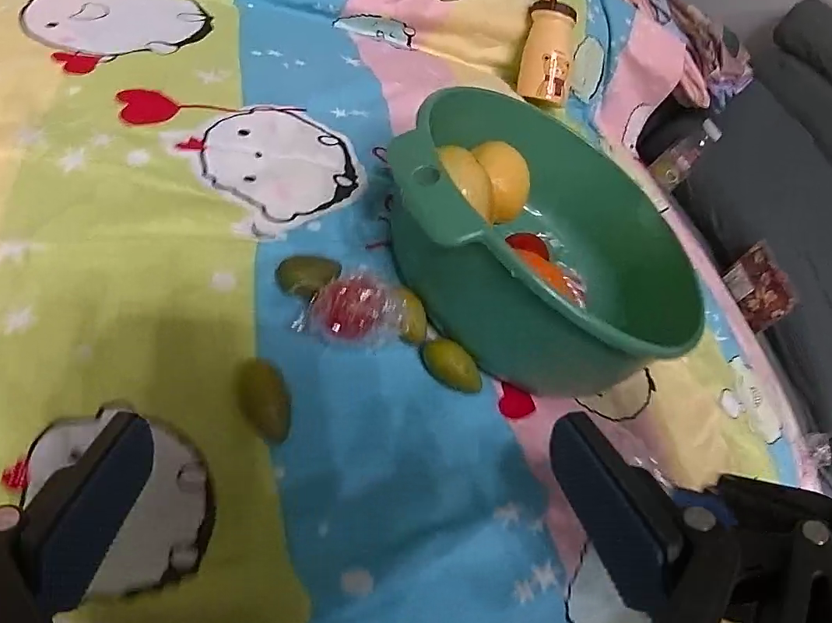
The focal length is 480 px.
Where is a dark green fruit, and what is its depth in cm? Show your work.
Pixel: (262, 395)
Edges: (263, 359), (263, 437)
Size in the image = 437 − 359 = 78 px
True size ≈ 2.9 cm
Distance from the camera = focal length × true size / size in the image = 480 × 2.9 / 78 = 17.8 cm
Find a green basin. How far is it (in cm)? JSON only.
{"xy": [595, 219], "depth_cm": 32.7}
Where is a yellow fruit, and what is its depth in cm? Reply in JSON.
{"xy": [500, 159], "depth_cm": 29.4}
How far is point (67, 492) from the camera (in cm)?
7.0
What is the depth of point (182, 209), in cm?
21.9
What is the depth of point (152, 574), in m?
0.119
